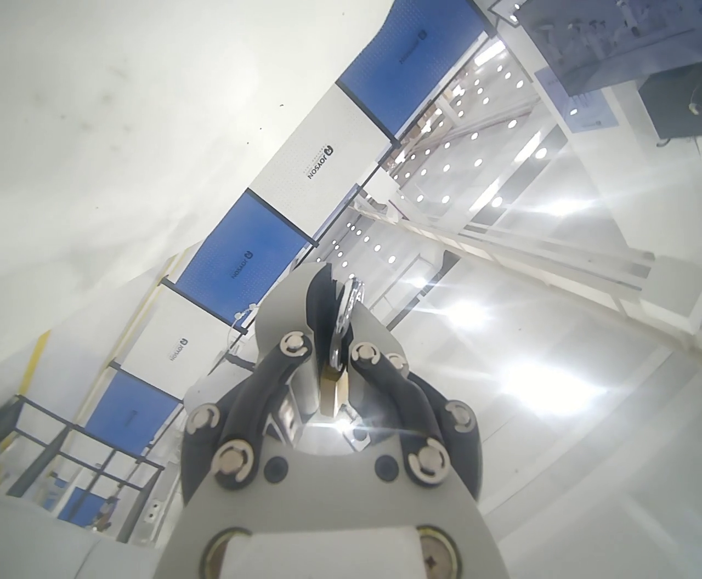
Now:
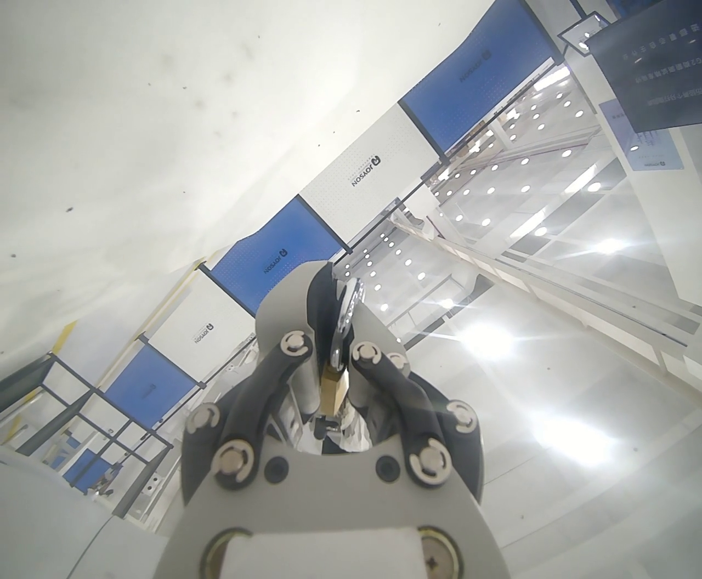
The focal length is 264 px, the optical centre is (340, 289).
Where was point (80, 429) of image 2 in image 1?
[66, 468]
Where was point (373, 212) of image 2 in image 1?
[334, 202]
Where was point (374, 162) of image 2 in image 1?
[327, 152]
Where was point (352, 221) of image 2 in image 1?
[315, 214]
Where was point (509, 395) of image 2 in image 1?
[487, 359]
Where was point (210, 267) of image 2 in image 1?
[174, 280]
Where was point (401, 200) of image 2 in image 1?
[361, 186]
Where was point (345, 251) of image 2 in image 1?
[311, 245]
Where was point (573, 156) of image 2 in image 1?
[518, 126]
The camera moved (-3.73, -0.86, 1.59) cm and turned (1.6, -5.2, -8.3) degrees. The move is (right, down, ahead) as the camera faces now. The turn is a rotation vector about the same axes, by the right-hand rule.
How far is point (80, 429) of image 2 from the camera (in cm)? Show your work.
Same point in image 1: (66, 468)
Lens distortion: too large to triangulate
Estimated depth ~ 483.0 cm
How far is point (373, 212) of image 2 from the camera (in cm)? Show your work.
Same point in image 1: (334, 202)
Lens distortion: small
Without the rotation = (334, 202) rotated by (-1.6, 5.2, 8.3) degrees = (370, 212)
Disparity in x = 370 - 373 = -3 px, too small to triangulate
Estimated depth ~ 292.7 cm
